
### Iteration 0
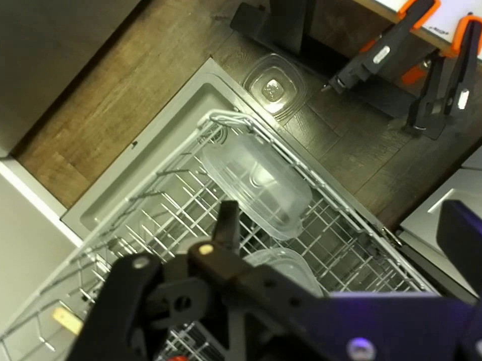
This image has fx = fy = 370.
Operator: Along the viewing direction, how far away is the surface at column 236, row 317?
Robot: around 0.095 meters
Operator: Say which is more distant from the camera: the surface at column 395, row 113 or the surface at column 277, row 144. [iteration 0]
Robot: the surface at column 395, row 113

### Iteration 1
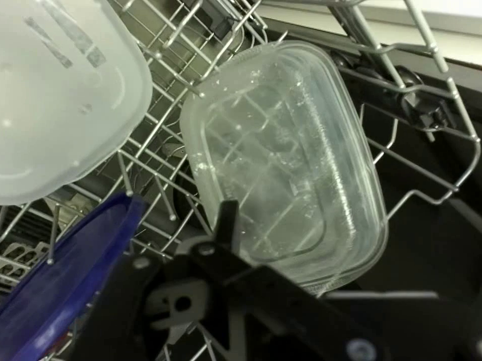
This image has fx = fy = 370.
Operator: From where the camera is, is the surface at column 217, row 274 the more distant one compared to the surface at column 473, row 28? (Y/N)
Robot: N
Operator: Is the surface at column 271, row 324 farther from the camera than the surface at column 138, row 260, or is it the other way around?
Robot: the surface at column 138, row 260
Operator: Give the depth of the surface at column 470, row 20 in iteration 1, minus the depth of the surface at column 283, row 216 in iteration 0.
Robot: -0.180 meters
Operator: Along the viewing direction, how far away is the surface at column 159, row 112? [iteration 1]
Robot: around 0.359 meters
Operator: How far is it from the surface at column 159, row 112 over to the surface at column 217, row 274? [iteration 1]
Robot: around 0.280 meters
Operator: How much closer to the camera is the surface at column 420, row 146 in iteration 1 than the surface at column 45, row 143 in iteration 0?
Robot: 0.919 meters
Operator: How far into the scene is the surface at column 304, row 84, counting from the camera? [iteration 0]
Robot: around 1.131 meters
